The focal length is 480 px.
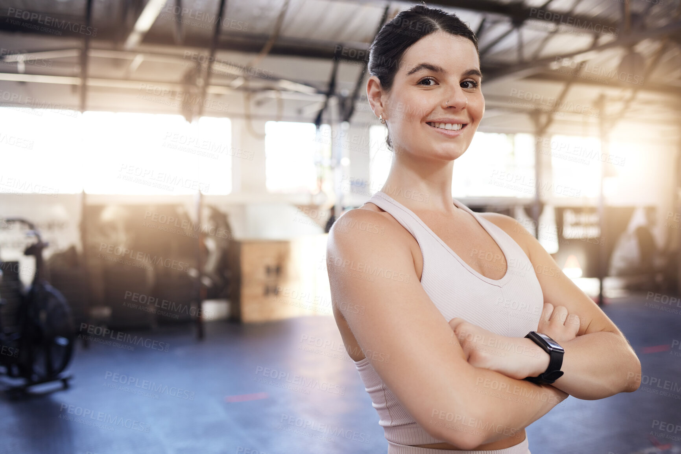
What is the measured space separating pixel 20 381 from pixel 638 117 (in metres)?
12.3

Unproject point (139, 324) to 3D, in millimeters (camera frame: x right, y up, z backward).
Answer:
(-2812, -1362, -6770)

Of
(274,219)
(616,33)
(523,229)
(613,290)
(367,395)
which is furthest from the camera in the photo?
(613,290)

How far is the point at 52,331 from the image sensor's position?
4348 mm

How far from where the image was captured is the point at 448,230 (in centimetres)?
114

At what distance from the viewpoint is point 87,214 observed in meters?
7.10

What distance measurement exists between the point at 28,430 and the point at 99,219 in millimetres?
4214

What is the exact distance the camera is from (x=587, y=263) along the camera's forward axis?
10.1 meters

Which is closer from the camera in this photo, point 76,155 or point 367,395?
point 367,395

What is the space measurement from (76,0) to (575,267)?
9.57 metres

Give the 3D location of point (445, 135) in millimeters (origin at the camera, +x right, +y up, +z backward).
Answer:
(223, 195, -1031)

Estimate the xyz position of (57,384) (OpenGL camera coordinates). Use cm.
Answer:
(-266, -148, -455)

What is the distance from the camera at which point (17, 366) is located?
4.43 m

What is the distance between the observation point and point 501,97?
28.5ft

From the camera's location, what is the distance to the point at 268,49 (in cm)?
626

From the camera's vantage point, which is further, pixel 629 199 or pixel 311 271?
pixel 629 199

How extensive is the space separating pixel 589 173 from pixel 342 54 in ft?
23.2

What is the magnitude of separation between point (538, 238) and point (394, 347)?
8.99 meters

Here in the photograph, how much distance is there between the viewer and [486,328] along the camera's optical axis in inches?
39.9

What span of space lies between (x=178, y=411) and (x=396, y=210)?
3463 millimetres

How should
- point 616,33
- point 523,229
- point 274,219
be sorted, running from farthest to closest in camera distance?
point 274,219
point 616,33
point 523,229

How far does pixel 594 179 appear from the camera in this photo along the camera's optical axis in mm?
10883

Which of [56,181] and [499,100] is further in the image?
[499,100]
